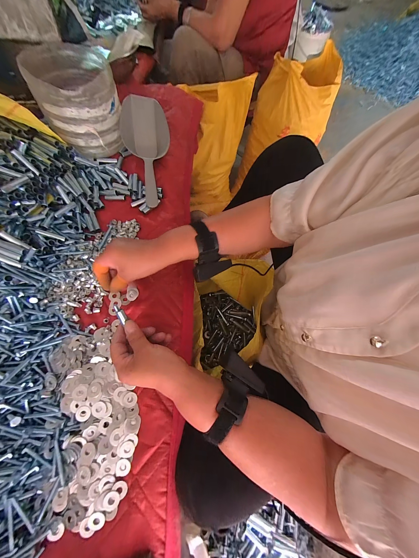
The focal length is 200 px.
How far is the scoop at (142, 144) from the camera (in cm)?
46.1
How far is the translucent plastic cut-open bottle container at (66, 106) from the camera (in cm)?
42.6
